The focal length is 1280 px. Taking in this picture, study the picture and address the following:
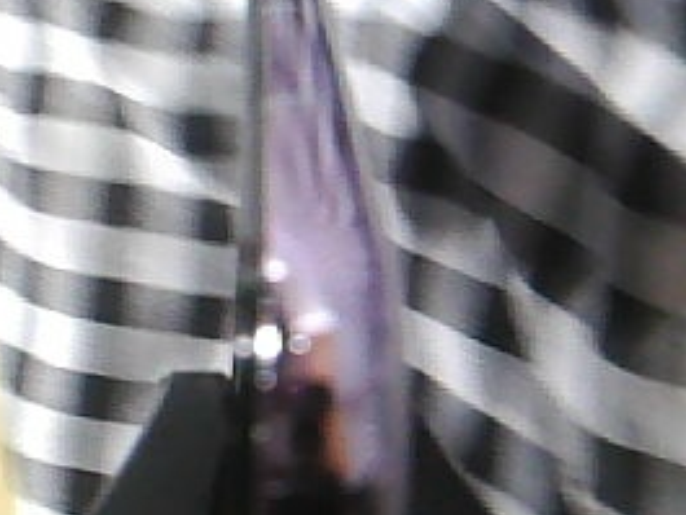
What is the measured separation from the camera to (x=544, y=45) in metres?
0.196

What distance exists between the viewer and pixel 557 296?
0.191m

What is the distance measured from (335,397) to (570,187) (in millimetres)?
98

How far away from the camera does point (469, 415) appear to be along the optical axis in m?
0.208

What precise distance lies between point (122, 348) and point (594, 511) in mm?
119

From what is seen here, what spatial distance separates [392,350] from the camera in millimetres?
101

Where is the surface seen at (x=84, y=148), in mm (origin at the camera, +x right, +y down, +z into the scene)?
(-54, -23, 266)

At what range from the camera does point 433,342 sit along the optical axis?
217mm

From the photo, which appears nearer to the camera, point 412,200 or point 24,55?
point 412,200

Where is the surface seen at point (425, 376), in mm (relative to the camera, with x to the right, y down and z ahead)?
(14, 20, 222)

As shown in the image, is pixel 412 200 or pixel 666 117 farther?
pixel 412 200

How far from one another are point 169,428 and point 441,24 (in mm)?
124

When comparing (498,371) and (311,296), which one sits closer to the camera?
(311,296)

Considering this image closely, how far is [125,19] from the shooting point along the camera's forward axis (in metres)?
0.258

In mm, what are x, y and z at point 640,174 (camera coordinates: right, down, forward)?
(40, -11, 176)

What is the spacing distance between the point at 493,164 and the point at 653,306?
0.124 feet

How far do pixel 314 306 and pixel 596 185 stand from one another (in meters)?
0.092

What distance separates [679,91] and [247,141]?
0.230 ft

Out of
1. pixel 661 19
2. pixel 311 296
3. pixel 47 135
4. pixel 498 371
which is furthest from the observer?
pixel 47 135

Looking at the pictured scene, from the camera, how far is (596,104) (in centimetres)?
18.3

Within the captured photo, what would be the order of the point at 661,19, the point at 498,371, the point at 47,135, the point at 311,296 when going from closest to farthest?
the point at 311,296
the point at 661,19
the point at 498,371
the point at 47,135

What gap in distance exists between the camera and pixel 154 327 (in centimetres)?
27.1

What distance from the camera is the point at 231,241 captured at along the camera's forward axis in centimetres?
26.9
